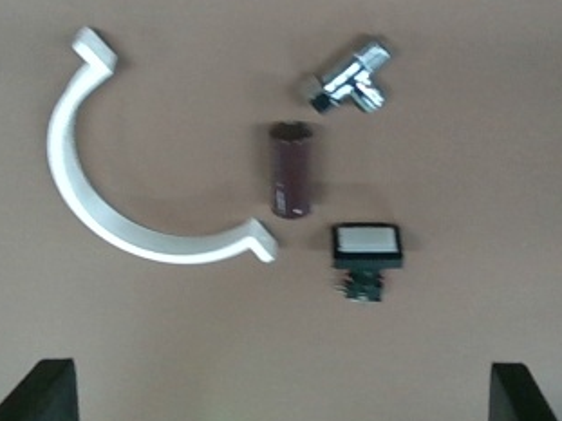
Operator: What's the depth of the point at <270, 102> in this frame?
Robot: Its depth is about 465 mm.
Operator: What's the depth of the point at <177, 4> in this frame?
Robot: Its depth is about 432 mm.
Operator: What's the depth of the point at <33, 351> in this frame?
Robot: Its depth is about 591 mm.
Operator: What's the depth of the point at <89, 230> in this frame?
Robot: Its depth is about 526 mm.
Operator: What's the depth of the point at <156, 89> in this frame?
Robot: Its depth is about 463 mm.
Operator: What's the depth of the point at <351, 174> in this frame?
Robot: Its depth is about 493 mm.
